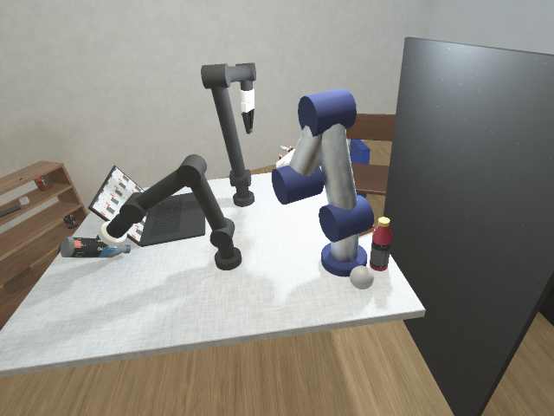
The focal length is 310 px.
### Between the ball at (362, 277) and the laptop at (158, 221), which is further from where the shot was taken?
The laptop.

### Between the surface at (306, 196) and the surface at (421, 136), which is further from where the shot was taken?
The surface at (421, 136).

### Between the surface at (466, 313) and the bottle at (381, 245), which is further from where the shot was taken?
The surface at (466, 313).

